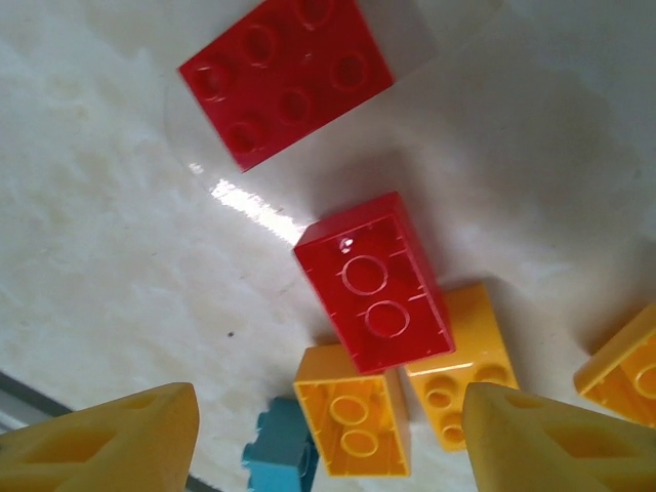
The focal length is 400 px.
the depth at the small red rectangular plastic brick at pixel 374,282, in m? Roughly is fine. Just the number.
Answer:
0.12
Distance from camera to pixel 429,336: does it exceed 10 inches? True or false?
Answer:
False
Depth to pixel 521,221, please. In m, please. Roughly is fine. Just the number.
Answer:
0.12
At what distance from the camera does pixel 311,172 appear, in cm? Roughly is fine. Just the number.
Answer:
13
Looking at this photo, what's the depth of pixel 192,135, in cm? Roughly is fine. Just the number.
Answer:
13
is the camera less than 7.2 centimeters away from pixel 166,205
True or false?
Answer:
False
